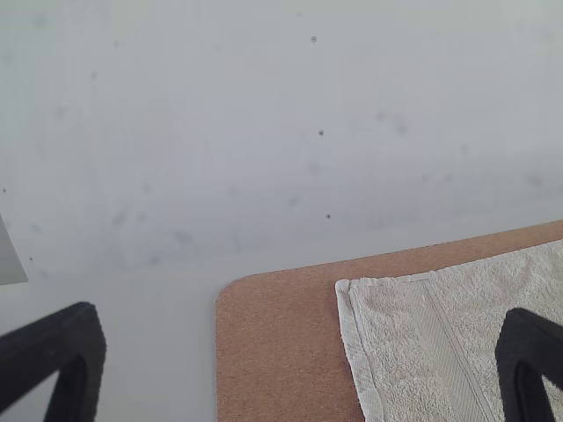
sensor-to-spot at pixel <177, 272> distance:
47.4 cm
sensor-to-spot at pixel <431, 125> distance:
74.8 cm
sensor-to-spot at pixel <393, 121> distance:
73.7 cm
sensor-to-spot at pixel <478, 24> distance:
66.4 cm
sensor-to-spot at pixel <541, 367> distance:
7.4 cm
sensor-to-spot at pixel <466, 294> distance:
40.1 cm
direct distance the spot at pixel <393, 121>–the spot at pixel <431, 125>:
6.6 cm
